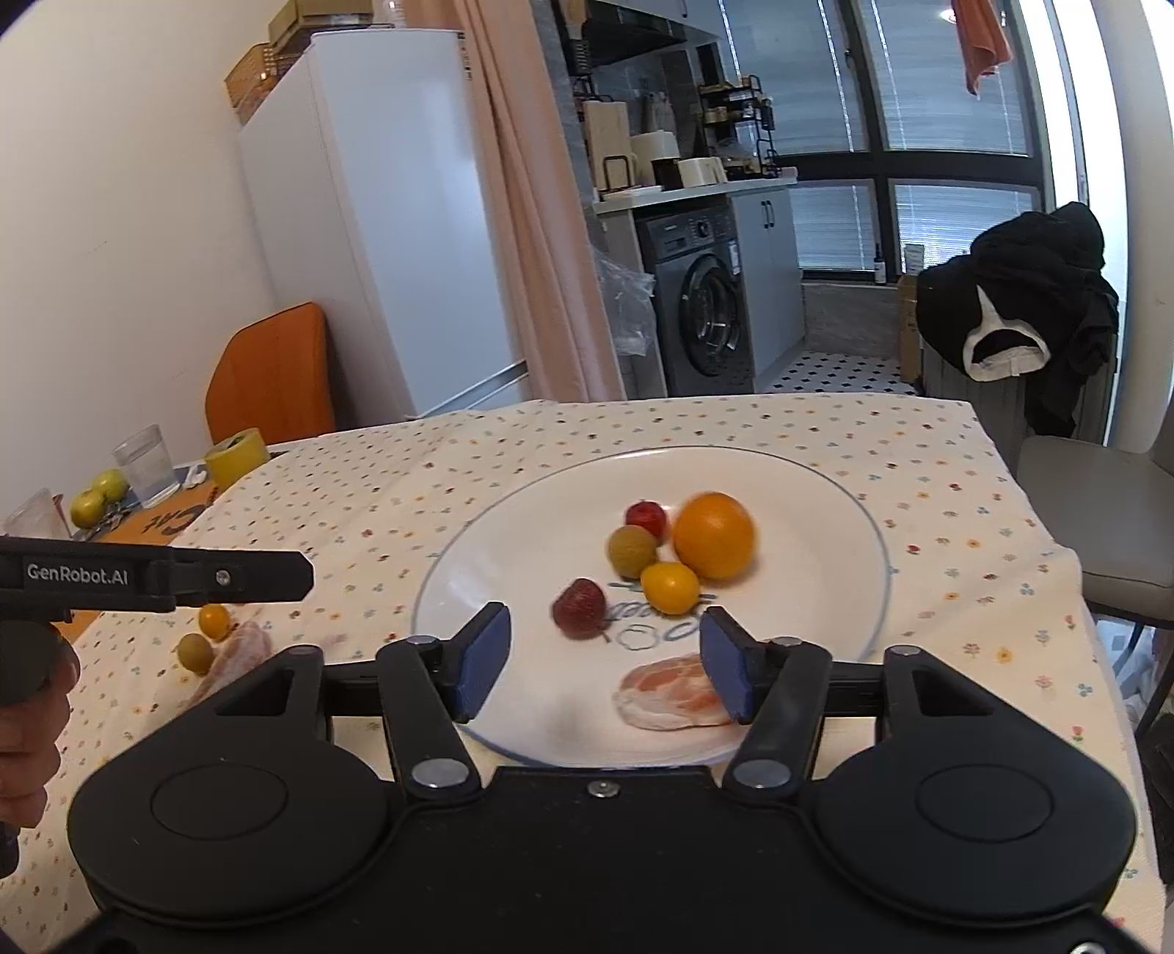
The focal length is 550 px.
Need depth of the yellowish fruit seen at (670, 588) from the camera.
~9.3 in.

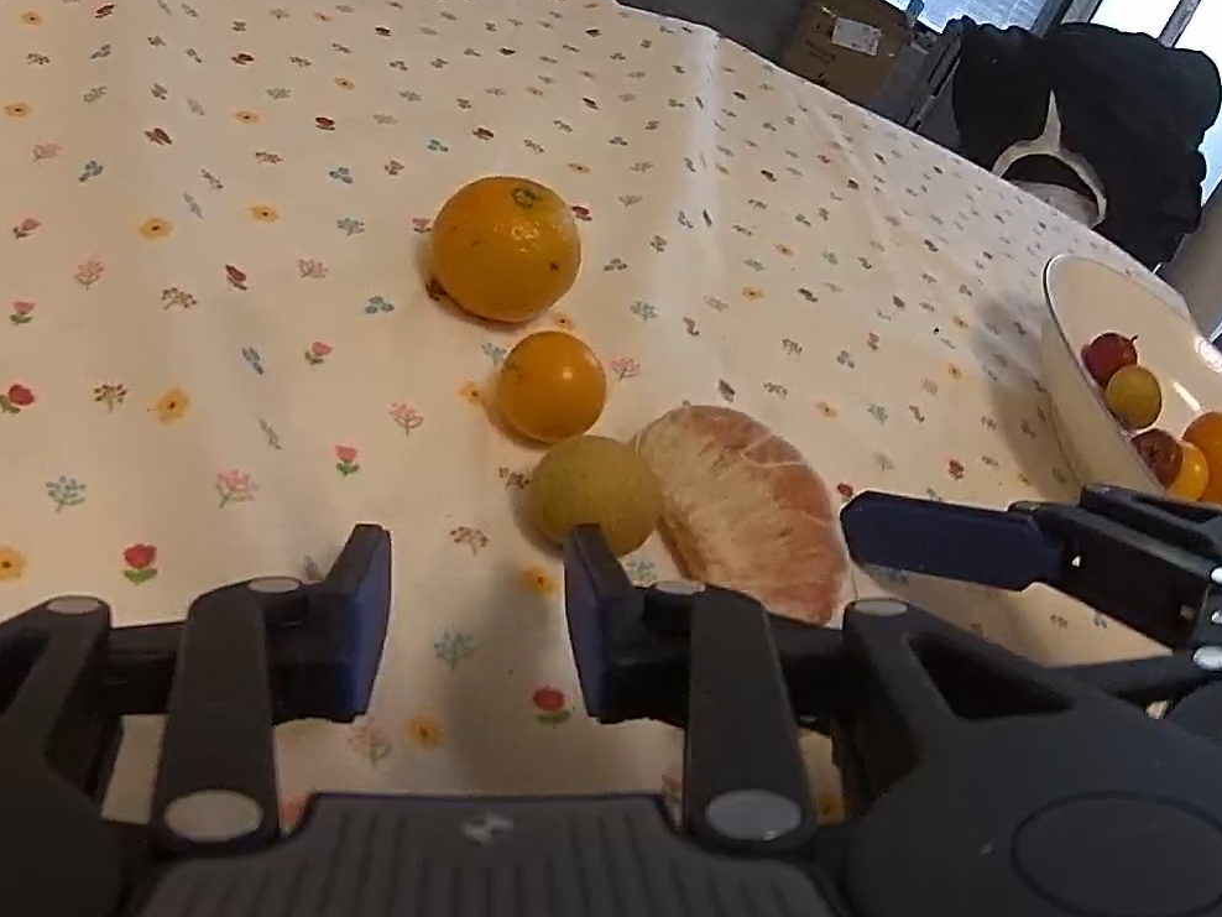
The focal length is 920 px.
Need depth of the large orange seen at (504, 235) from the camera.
~9.0 in.

